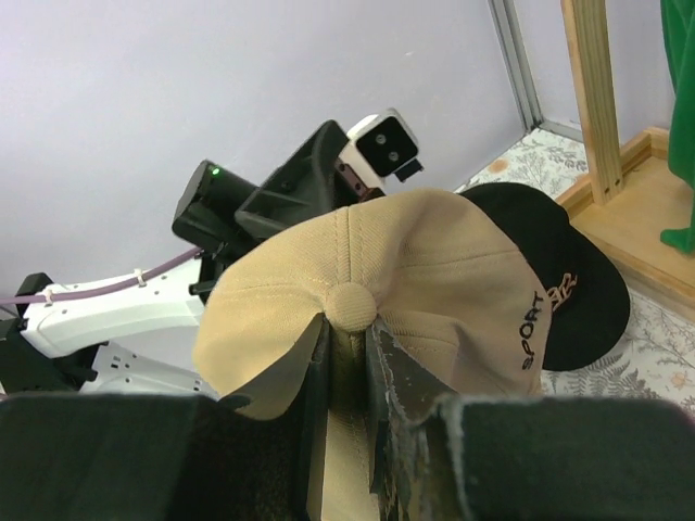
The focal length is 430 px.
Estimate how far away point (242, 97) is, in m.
0.694
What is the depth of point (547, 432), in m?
0.032
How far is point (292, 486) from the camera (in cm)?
6.4
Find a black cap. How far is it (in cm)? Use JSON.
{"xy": [584, 287], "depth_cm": 47.5}
